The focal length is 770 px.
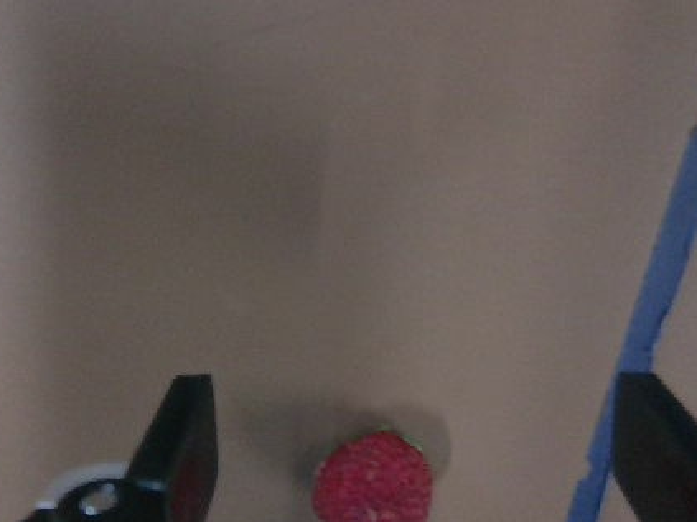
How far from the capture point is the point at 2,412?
0.712ft

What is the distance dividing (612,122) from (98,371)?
148mm

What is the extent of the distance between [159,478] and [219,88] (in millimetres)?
98

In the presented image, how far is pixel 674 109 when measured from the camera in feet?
0.595

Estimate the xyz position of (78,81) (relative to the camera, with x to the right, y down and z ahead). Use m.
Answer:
(-0.063, -0.042, 0.180)

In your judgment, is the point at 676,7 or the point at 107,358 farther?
the point at 107,358

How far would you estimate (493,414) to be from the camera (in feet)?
0.709

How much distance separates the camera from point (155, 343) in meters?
0.208

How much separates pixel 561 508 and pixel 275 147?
13.6 centimetres

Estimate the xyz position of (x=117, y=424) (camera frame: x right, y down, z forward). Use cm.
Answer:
(-6.4, 4.5, 21.8)

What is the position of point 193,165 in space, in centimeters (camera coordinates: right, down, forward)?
(-3.8, -2.3, 18.7)

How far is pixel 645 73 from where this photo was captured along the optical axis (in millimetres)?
178

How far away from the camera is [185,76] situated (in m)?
0.179

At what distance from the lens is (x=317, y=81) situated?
0.179 meters

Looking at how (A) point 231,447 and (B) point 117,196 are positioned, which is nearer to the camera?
(B) point 117,196

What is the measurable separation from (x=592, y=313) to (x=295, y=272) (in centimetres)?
7.9

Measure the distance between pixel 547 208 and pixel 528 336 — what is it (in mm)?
36

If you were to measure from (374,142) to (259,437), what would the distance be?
91mm

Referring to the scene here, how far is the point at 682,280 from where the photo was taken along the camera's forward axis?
0.200 meters

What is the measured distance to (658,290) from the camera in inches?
7.91
